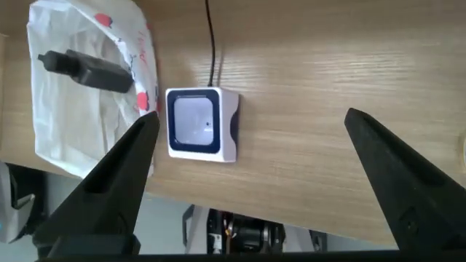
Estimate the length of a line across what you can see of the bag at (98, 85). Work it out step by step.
Real size: about 22.8 cm
Opposite edges: (31, 90), (156, 82)
Apparent size = sqrt((156 - 31)^2 + (90 - 82)^2) = 125 px
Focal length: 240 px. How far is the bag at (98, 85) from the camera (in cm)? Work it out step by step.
Depth = focal length * real size / apparent size = 240 * 22.8 / 125 = 43.8 cm
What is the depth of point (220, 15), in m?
0.409
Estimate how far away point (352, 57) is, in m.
0.332
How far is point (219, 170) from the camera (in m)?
0.393
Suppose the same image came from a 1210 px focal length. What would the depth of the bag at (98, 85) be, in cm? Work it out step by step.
Depth = focal length * real size / apparent size = 1210 * 22.8 / 125 = 220.7 cm
